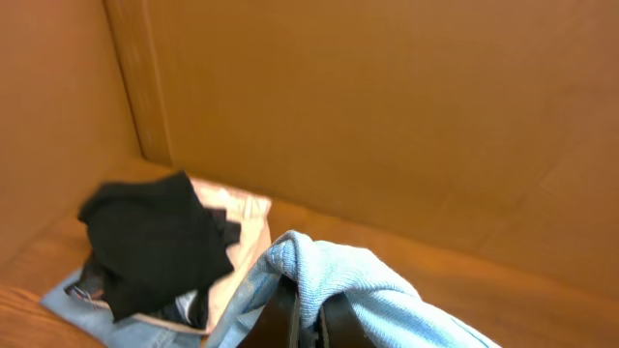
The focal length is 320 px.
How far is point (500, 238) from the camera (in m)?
0.736
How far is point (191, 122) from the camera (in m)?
0.721
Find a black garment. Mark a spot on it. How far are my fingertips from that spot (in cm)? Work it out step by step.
Where the fingertips would meet: at (307, 285), depth ≈ 9.5 cm
Black garment: at (156, 235), depth ≈ 50.4 cm
Forward = object depth - fingertip depth = 50.4 - 9.5 = 40.9 cm
Right of the fingertips ≈ -24.9 cm
Down from the fingertips ≈ 6.4 cm
Distance = √(forward² + right² + down²) = √(40.9² + (-24.9)² + 6.4²) = 48.3 cm
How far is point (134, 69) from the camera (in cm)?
66.5
